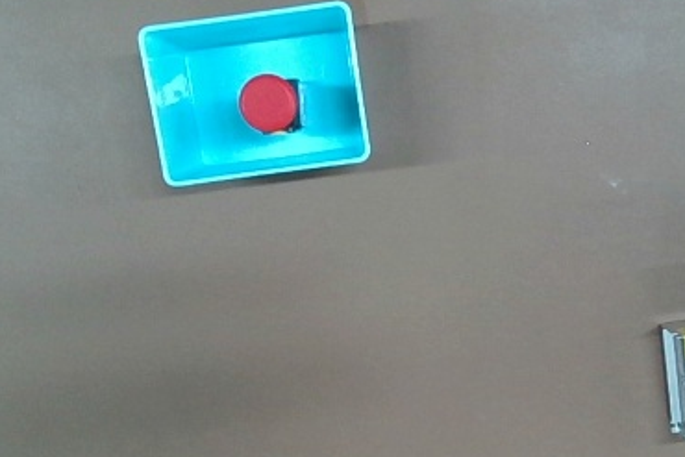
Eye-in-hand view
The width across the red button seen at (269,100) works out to 3.8 cm.
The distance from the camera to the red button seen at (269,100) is 47.7 cm.
